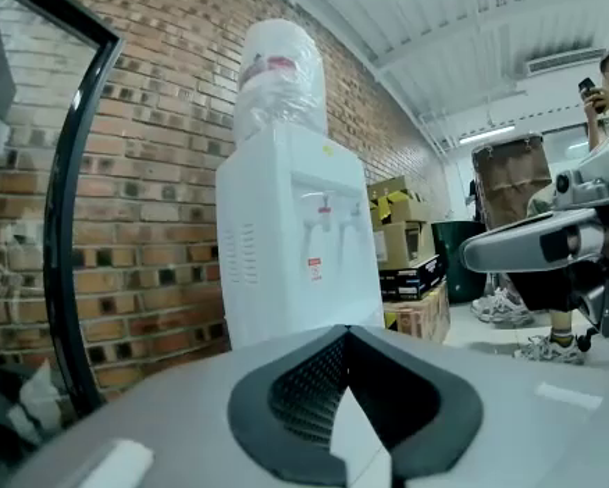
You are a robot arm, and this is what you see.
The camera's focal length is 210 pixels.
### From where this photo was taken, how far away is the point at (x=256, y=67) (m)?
0.454 meters.

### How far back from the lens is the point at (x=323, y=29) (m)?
1.252 meters.

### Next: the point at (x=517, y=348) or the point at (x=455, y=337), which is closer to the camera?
The point at (x=517, y=348).

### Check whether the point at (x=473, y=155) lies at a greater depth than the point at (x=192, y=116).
Yes.

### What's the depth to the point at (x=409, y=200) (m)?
0.907 meters.

